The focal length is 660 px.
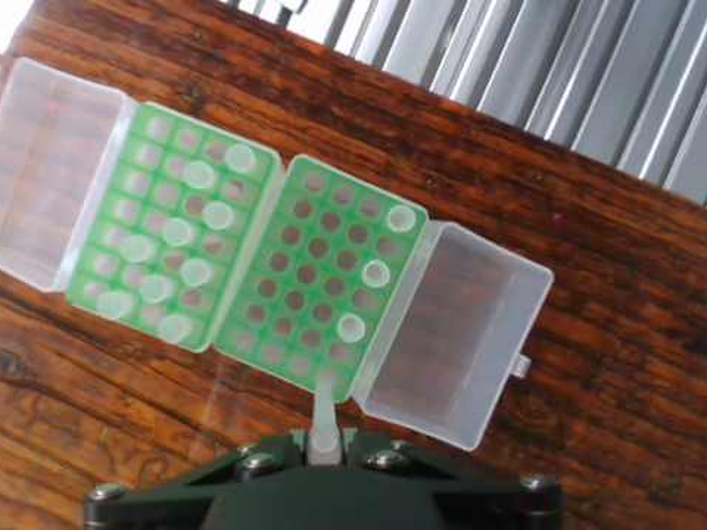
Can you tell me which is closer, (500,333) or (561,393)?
(500,333)

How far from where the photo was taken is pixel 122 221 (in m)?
0.37

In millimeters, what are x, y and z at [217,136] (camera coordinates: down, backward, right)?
(-72, -369, -76)

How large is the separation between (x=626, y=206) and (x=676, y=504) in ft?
0.77

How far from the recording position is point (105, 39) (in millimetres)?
496

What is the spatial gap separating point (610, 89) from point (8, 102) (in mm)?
426

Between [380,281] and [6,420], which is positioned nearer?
[380,281]

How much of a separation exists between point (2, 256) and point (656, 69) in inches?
19.14

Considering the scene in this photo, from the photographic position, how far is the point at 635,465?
0.52 metres

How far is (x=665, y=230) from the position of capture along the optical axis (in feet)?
1.70

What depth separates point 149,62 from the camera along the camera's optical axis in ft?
1.63

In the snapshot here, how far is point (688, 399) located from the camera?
0.52 metres

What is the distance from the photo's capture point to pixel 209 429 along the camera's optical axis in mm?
510

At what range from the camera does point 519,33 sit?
1.676 feet

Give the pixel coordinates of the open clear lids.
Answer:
(37, 170)

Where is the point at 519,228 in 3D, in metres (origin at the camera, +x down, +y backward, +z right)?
(-0.028, -0.513, 0.127)

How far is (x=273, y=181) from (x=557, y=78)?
0.26 metres

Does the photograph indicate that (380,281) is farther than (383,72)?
No
